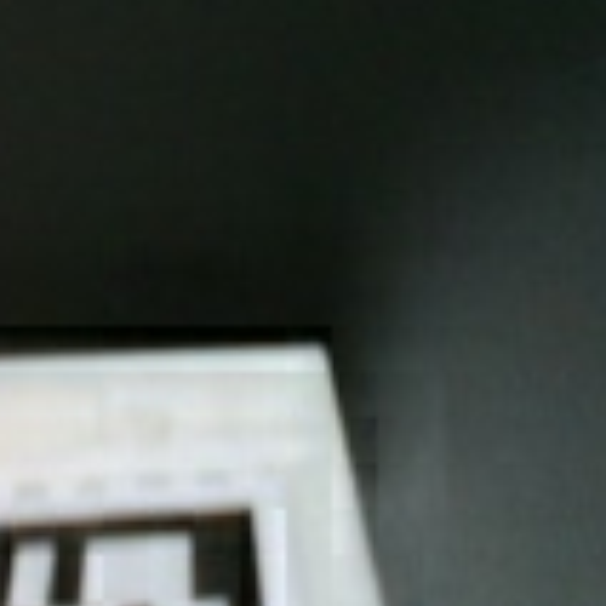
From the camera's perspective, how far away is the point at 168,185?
0.090 m

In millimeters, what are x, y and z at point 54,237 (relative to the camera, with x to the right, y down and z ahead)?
(-25, -4, 89)

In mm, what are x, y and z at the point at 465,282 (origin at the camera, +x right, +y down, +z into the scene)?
(17, -1, 98)

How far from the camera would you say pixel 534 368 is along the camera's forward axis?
0.331ft

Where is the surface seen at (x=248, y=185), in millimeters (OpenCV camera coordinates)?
(-6, -7, 92)

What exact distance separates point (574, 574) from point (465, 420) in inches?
0.67

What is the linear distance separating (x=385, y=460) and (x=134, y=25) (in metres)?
0.038

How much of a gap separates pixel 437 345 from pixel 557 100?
0.061 feet

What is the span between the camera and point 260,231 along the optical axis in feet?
0.304

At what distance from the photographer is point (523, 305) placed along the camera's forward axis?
0.099 metres

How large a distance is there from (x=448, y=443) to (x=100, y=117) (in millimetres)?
42

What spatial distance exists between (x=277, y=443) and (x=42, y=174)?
2.9cm

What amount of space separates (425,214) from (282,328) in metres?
0.016

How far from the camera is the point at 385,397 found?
0.323 ft

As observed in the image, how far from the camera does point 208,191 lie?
0.299 ft

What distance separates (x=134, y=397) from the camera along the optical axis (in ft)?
0.274

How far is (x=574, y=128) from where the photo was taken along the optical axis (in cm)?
9.6

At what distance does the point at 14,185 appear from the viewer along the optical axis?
8.8cm
